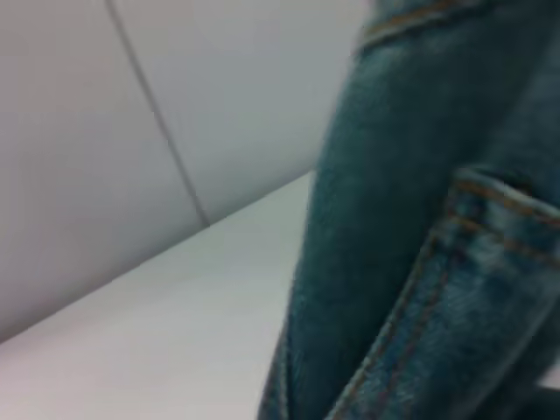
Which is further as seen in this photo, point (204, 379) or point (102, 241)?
point (102, 241)

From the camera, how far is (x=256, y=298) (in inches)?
19.00

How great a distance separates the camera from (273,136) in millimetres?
698

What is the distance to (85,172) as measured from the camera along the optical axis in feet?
1.929

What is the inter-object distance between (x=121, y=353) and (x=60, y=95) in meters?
0.272

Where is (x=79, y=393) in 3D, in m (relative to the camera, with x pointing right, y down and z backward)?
(-0.169, 0.149, -0.437)

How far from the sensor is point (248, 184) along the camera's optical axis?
699 millimetres

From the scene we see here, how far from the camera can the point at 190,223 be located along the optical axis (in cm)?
67.1

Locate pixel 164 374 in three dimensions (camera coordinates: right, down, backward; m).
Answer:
(-0.096, 0.128, -0.419)

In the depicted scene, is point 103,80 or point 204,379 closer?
point 204,379

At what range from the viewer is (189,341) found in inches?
17.85

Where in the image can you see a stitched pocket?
(489, 262)

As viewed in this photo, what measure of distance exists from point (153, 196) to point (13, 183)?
149mm

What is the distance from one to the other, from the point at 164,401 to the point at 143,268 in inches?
11.26

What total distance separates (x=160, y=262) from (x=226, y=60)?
258 millimetres

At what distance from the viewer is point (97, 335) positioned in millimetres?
525

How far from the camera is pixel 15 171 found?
55.0cm
